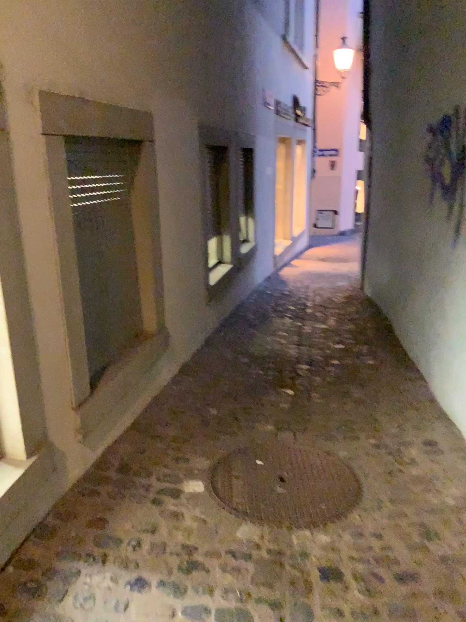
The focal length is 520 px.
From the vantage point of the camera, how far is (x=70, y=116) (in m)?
2.13

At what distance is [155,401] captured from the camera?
3.20 metres

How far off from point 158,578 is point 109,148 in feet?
6.73

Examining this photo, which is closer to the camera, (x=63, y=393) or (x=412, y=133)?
(x=63, y=393)

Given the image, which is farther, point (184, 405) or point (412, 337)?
point (412, 337)

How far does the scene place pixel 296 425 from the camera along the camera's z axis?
2.96m

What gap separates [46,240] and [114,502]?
1.12 m

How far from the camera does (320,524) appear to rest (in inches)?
81.8

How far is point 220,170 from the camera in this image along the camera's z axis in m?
4.81

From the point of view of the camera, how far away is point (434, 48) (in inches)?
140

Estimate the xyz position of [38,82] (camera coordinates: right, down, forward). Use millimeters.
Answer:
(-705, -807, 1885)

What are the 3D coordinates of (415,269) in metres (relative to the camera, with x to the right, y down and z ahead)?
(1.42, -0.27, 4.00)

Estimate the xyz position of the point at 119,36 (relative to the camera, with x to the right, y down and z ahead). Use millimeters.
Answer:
(-556, -1314, 2539)

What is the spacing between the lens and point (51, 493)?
2.04 metres

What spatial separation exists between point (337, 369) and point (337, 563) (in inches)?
81.5

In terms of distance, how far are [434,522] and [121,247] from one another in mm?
2060

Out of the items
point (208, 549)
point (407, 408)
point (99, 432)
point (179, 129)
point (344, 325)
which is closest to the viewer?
point (208, 549)

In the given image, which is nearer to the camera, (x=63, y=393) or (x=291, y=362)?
(x=63, y=393)

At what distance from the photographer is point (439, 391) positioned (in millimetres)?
3166

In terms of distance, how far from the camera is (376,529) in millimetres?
2037

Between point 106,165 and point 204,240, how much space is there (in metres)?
1.63

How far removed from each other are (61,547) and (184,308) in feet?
6.95

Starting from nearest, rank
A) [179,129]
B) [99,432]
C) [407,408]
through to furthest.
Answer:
[99,432] → [407,408] → [179,129]
